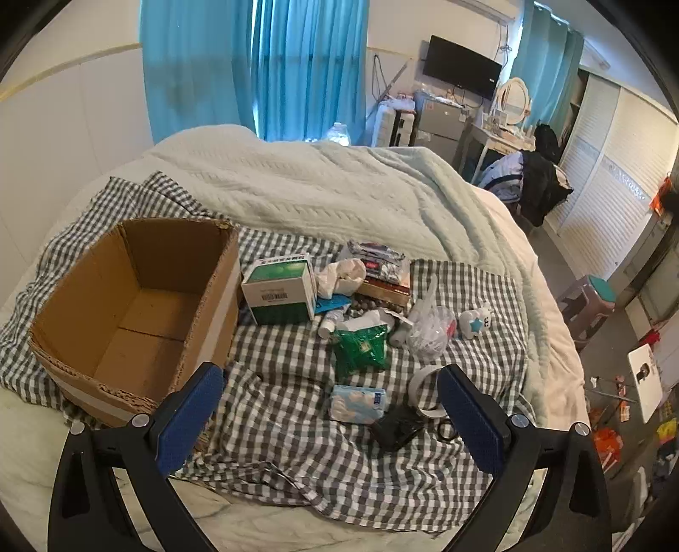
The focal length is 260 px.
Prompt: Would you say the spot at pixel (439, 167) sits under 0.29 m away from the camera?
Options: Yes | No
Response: No

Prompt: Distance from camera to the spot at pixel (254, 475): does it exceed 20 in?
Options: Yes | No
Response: No

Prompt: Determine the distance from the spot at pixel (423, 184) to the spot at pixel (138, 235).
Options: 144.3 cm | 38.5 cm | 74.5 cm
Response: 74.5 cm

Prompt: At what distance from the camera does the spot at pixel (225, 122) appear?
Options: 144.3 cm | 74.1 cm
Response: 144.3 cm

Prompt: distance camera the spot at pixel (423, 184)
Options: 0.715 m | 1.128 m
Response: 0.715 m

